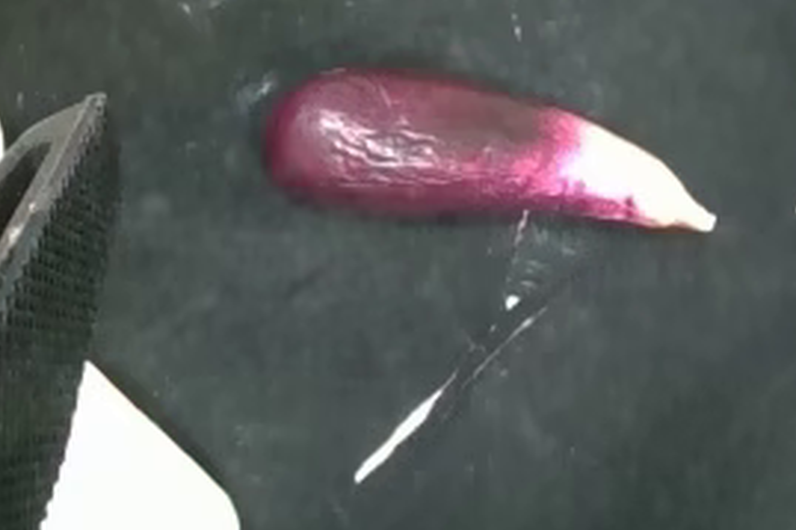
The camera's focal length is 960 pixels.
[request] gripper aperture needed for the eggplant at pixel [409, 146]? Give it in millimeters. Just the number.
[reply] 39
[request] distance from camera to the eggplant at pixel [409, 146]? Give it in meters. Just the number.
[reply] 0.294
